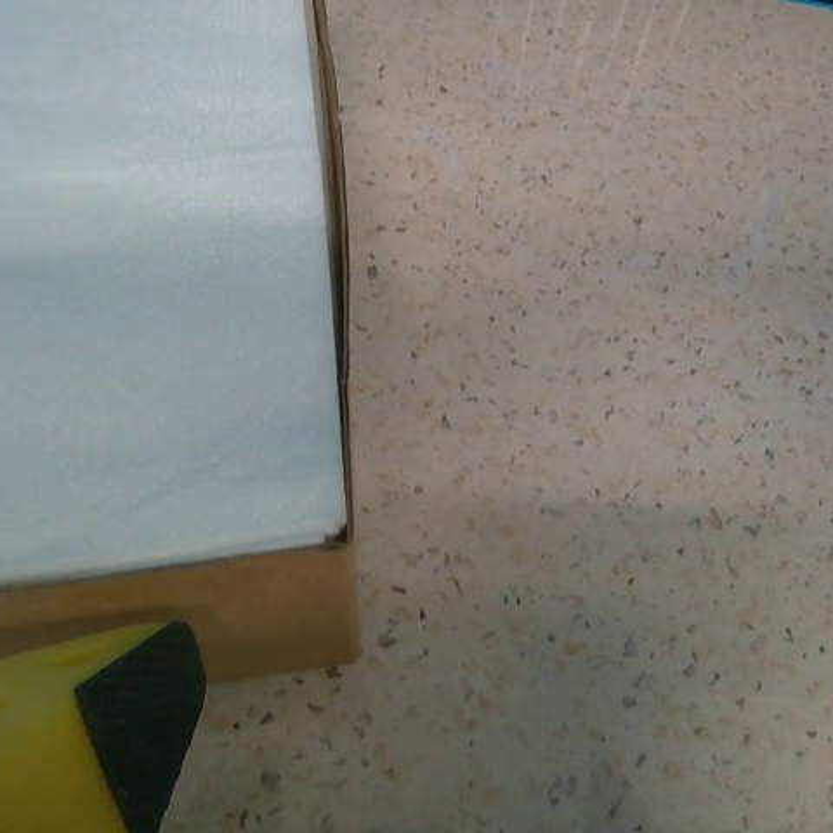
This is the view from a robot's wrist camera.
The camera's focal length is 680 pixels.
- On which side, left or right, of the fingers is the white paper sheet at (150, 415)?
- Left.
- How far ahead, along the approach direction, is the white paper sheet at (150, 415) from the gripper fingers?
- 0.8 inches.
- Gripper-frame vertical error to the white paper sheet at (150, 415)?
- Up: 1.1 inches.
